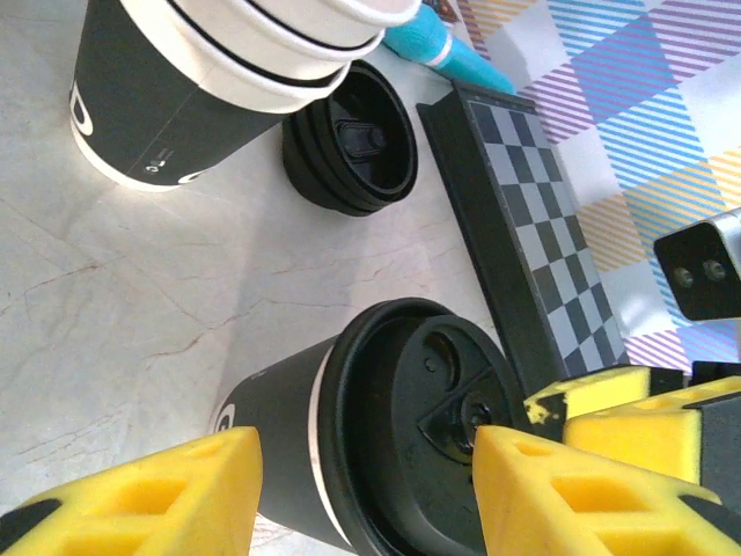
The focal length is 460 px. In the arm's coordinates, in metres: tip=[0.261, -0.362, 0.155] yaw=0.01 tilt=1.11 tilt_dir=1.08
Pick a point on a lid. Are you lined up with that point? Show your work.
Lid: pixel (425, 379)
Spot straight below the gripper: (131, 474)
Gap right in the image ≈ 0.034 m
Gap up in the image ≈ 0.023 m
Image right, in the arm's axes = (cos(yaw), sin(yaw)) = (cos(0.01), sin(0.01)) = (1.000, 0.010)
Image up, in the arm's axes = (-sin(yaw), cos(yaw)) = (-0.010, 1.000)
Move = gap right × image right + gap up × image up = 0.034 × (1.000, 0.010) + 0.023 × (-0.010, 1.000) = (0.034, 0.023) m
Target = tip + move = (0.261, -0.362) + (0.034, 0.023) = (0.295, -0.339) m
Distance to move = √(0.034² + 0.023²) = 0.041 m
Lined up (within 0.02 m)? 0.041 ≥ 0.02, so no
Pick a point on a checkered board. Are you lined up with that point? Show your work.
Checkered board: pixel (538, 209)
Spot straight below the gripper: (131, 474)
Gap right in the image ≈ 0.307 m
Gap up in the image ≈ 0.241 m
Image right, in the arm's axes = (cos(yaw), sin(yaw)) = (cos(0.01), sin(0.01)) = (1.000, 0.010)
Image up, in the arm's axes = (-sin(yaw), cos(yaw)) = (-0.010, 1.000)
Move = gap right × image right + gap up × image up = 0.307 × (1.000, 0.010) + 0.241 × (-0.010, 1.000) = (0.305, 0.244) m
Target = tip + move = (0.261, -0.362) + (0.305, 0.244) = (0.566, -0.118) m
Distance to move = √(0.305² + 0.244²) = 0.391 m
Lined up (within 0.02 m)? 0.391 ≥ 0.02, so no
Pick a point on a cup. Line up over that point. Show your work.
Cup: pixel (366, 419)
Spot straight below the gripper: (131, 474)
Gap right in the image ≈ 0.019 m
Gap up in the image ≈ 0.011 m
Image right, in the arm's axes = (cos(yaw), sin(yaw)) = (cos(0.01), sin(0.01)) = (1.000, 0.010)
Image up, in the arm's axes = (-sin(yaw), cos(yaw)) = (-0.010, 1.000)
Move = gap right × image right + gap up × image up = 0.019 × (1.000, 0.010) + 0.011 × (-0.010, 1.000) = (0.019, 0.011) m
Target = tip + move = (0.261, -0.362) + (0.019, 0.011) = (0.280, -0.351) m
Distance to move = √(0.019² + 0.011²) = 0.022 m
Lined up before the move (within 0.02 m)? 0.022 ≥ 0.02, so no
